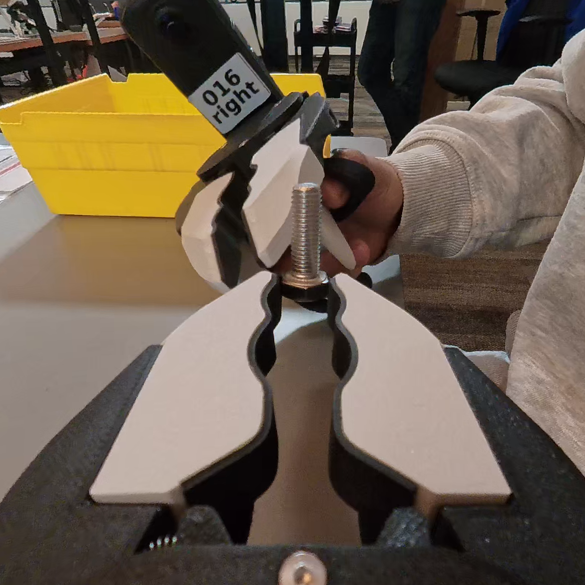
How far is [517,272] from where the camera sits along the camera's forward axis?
1.604 meters

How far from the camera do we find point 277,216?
13.8 centimetres

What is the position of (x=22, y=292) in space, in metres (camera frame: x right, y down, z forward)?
(-0.211, 0.001, 0.330)

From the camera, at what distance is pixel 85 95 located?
1.606 ft

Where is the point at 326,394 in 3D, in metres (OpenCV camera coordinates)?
(0.021, 0.059, 0.230)

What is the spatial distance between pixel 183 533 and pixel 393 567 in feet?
0.097

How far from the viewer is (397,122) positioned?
207.4 centimetres

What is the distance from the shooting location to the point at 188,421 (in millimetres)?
76

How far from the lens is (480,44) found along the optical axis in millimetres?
2253

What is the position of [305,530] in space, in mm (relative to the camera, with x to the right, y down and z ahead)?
(7, 103, 171)

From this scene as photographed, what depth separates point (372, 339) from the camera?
0.095 m

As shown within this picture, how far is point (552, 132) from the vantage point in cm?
29.4

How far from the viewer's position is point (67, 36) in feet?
8.531
